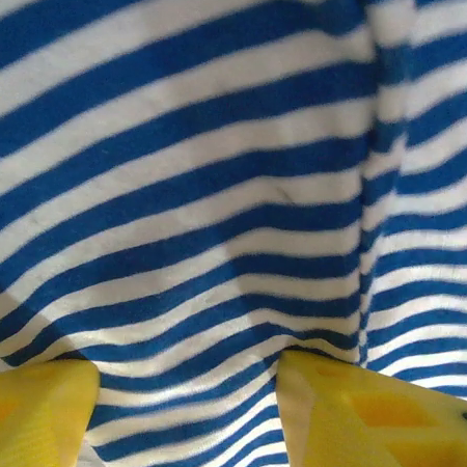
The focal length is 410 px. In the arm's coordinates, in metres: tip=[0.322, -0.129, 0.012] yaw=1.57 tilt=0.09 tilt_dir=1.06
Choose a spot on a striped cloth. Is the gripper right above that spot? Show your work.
Striped cloth: pixel (173, 176)
Going straight down, the gripper lands at: (178, 372)
Offset right in the image ≈ -0.001 m
Offset up in the image ≈ 0.051 m
Image right, in the arm's axes = (cos(yaw), sin(yaw)) = (cos(1.57), sin(1.57)) = (0.001, 1.000)
Image up, in the arm's axes = (-sin(yaw), cos(yaw)) = (-1.000, 0.001)
Move = offset right · image right + offset up · image up = -0.001 · (0.001, 1.000) + 0.051 · (-1.000, 0.001) = (-0.051, -0.001) m
Goal = tip + move = (0.322, -0.129) + (-0.051, -0.001) = (0.271, -0.130) m
Length of the move = √((-0.051)² + (-0.001)²) = 0.051 m
Lined up (within 0.02 m)? 0.051 ≥ 0.02, so no
